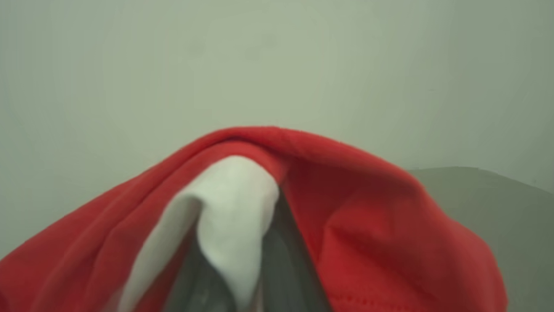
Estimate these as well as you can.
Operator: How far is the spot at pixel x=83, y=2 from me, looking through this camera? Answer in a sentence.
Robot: The spot at pixel x=83, y=2 is at a depth of 19.9in.
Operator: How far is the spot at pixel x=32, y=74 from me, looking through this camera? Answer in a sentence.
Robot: The spot at pixel x=32, y=74 is at a depth of 19.8in.
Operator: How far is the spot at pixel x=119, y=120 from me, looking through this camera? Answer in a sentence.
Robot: The spot at pixel x=119, y=120 is at a depth of 23.0in.
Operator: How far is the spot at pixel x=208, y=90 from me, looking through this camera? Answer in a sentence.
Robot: The spot at pixel x=208, y=90 is at a depth of 25.1in.
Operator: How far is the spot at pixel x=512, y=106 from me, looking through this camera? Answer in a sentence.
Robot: The spot at pixel x=512, y=106 is at a depth of 42.2in.
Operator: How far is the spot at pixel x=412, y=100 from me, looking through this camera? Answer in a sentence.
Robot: The spot at pixel x=412, y=100 is at a depth of 34.2in.
